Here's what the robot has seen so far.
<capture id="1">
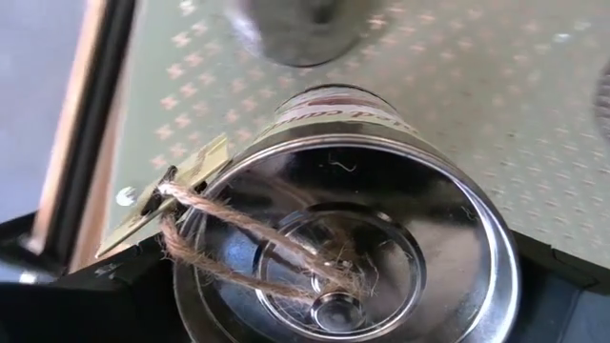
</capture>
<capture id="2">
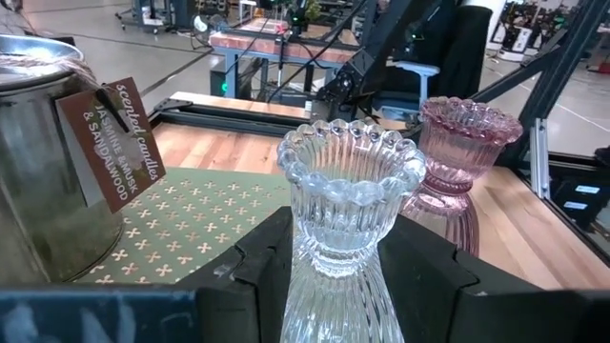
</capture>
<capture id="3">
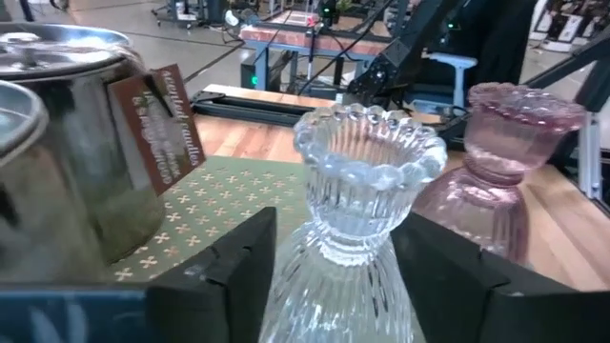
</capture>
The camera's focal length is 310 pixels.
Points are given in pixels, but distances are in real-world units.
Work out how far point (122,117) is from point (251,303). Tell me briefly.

roughly 8.6cm

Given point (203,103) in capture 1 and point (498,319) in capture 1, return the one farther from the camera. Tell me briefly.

Point (203,103) in capture 1 is the farther one.

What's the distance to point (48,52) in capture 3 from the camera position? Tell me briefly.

I'd say 10.9cm.

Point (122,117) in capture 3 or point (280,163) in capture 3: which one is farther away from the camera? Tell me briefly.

point (280,163) in capture 3

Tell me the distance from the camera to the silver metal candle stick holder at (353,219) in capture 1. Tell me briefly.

Maybe 7.1cm.

